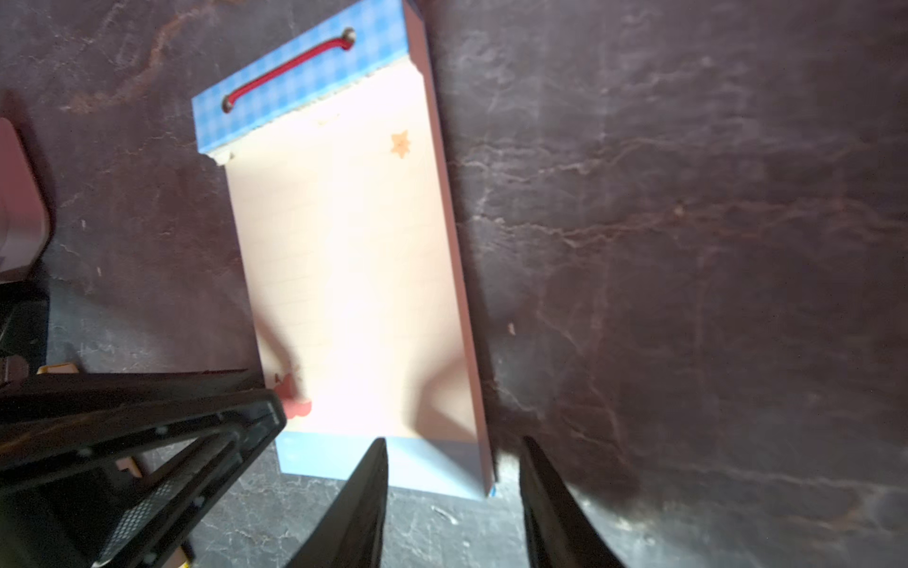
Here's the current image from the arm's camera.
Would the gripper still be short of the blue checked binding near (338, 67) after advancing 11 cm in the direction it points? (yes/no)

no

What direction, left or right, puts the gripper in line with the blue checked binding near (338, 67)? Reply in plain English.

In this image, the blue checked binding near (338, 67) sits on the gripper's left.

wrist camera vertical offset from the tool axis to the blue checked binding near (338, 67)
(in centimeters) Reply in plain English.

To line the gripper up with the blue checked binding near (338, 67) in its own frame, it must move 9.8 cm up.

